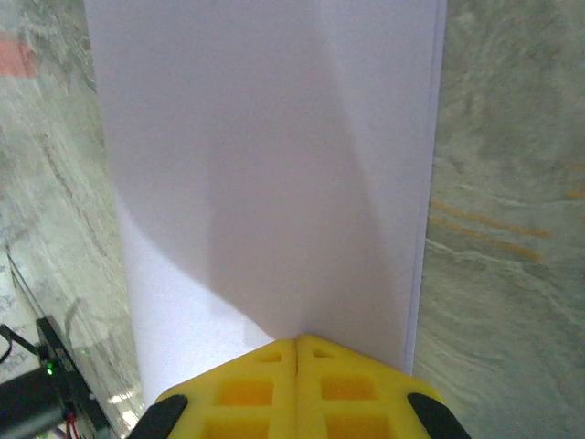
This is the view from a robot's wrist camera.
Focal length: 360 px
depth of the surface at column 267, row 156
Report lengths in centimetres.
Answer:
8.5 cm
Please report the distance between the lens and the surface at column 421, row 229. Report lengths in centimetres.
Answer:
6.4 cm
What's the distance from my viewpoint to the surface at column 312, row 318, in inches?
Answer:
3.5 in
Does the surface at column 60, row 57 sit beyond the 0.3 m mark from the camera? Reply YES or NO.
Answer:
NO
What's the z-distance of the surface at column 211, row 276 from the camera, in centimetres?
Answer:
11.5 cm
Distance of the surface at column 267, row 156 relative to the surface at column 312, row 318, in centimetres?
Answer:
4.1 cm
